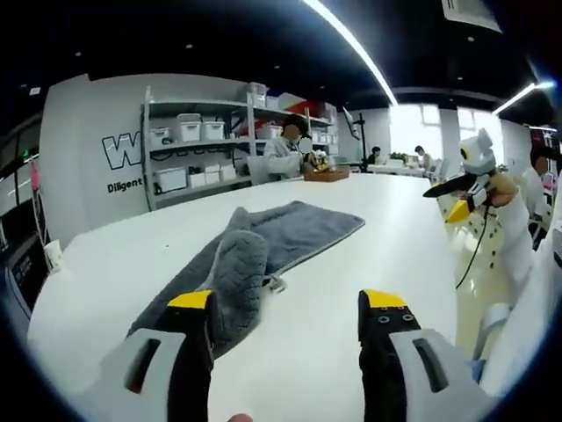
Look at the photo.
Next: the surface at (147,287) or the surface at (396,147), which is closer to the camera? Reply in plain English.
The surface at (147,287) is nearer the lens.
How far away does the surface at (243,86) sit from the point where this was shot? Reply in plain English.
Close to 2.56m.
how far between the surface at (246,294) and the surface at (237,118)
Reply in plain English.
3.36m or so.
